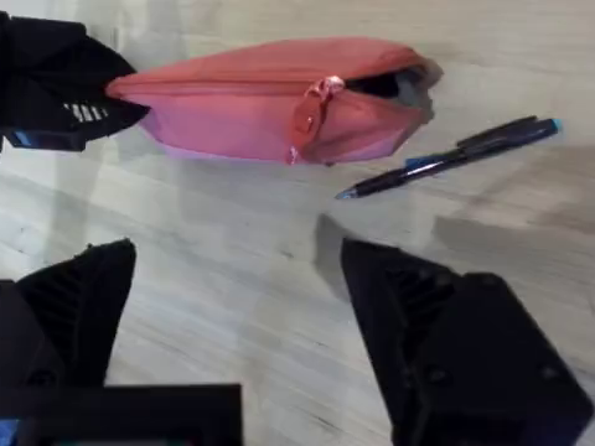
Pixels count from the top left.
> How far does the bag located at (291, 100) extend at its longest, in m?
about 0.186 meters
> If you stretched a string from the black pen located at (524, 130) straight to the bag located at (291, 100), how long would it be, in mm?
about 146 millimeters
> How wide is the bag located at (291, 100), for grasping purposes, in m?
about 0.078 meters
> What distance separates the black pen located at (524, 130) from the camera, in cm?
about 28.1 centimeters
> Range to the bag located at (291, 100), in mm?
about 279 millimeters
